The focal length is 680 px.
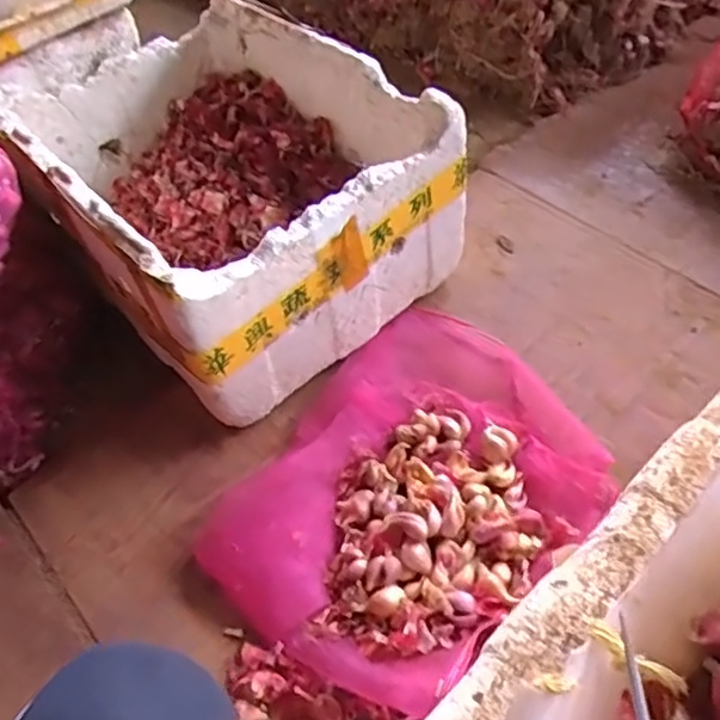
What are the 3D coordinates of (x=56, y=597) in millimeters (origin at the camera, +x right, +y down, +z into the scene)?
(-348, 272, 787)

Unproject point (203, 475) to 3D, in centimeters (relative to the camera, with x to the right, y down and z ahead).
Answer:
(-19.5, 14.4, 84.9)

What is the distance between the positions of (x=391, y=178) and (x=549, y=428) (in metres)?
0.37

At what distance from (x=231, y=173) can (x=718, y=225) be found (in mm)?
771

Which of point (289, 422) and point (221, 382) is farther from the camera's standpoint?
point (289, 422)

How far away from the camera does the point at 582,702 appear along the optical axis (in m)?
0.40

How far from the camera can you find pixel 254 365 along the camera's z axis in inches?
32.33

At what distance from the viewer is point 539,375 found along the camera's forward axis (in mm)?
927

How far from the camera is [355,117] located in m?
0.99

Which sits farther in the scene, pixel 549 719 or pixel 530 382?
pixel 530 382

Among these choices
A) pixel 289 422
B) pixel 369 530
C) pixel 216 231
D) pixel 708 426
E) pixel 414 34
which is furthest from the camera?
pixel 414 34

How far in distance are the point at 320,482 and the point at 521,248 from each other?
0.52m

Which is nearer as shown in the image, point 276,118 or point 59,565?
point 59,565

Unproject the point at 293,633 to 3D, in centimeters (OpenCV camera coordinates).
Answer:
(-7.1, 28.8, 72.7)

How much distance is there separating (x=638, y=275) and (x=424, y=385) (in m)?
0.38

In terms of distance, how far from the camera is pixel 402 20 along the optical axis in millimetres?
1374

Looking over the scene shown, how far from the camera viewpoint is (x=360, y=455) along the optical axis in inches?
33.09

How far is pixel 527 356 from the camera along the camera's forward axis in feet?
3.11

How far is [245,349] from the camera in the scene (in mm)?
792

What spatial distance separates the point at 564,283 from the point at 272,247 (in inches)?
19.48

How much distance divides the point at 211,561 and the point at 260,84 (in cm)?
73.9

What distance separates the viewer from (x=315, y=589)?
0.75 m

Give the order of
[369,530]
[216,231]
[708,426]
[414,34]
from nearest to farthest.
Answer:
1. [708,426]
2. [369,530]
3. [216,231]
4. [414,34]
